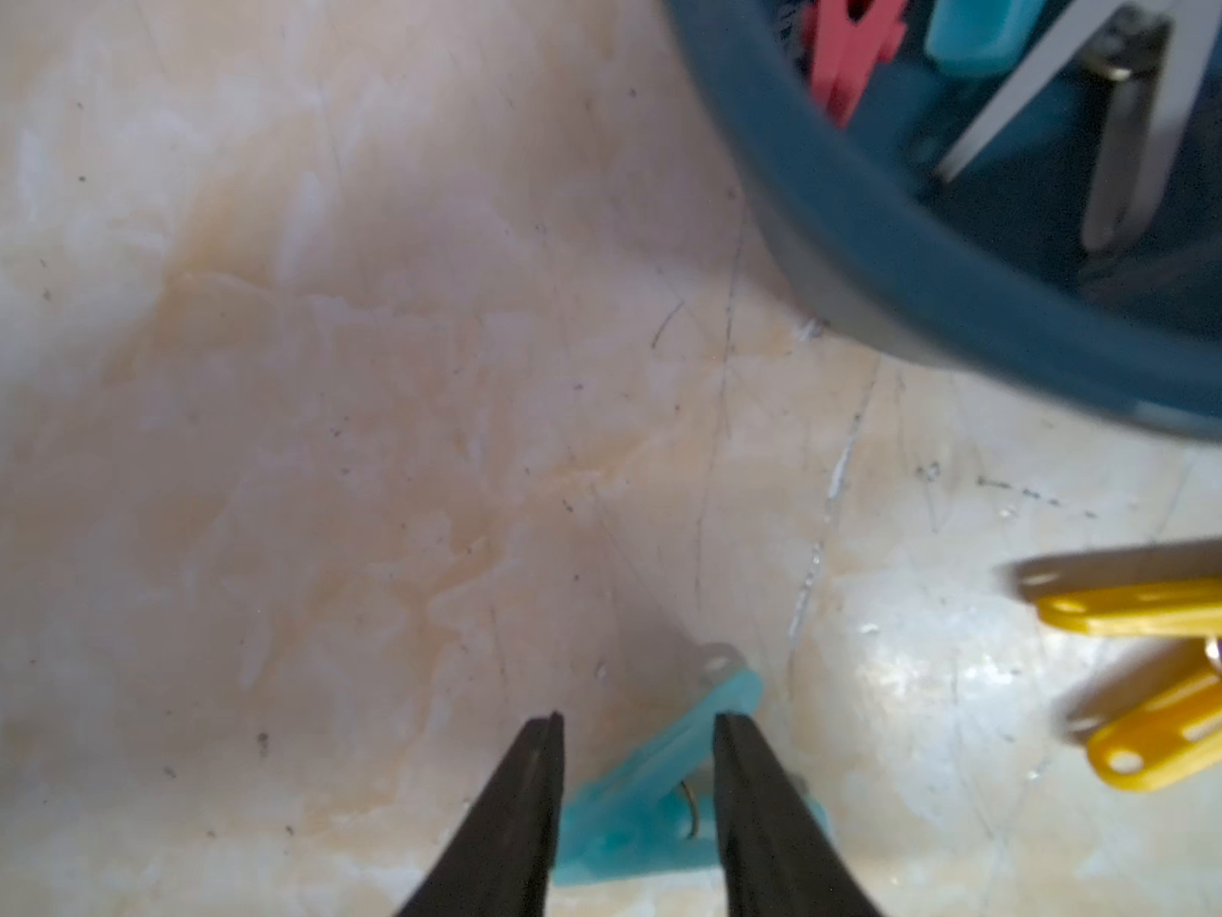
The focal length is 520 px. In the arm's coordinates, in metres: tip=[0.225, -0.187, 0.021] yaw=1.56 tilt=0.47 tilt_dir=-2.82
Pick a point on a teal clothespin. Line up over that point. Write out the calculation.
Teal clothespin: pixel (638, 811)
Spot straight below the gripper: (646, 700)
Offset right in the image ≈ -0.002 m
Offset up in the image ≈ -0.022 m
Image right, in the arm's axes = (cos(yaw), sin(yaw)) = (cos(1.56), sin(1.56)) = (0.011, 1.000)
Image up, in the arm's axes = (-sin(yaw), cos(yaw)) = (-1.000, 0.011)
Move = offset right · image right + offset up · image up = -0.002 · (0.011, 1.000) + (-0.022) · (-1.000, 0.011) = (0.022, -0.002) m
Target = tip + move = (0.225, -0.187) + (0.022, -0.002) = (0.247, -0.189) m
Distance to move = √(0.022² + (-0.002)²) = 0.022 m
Lined up before the move (within 0.02 m)? 0.022 ≥ 0.02, so no
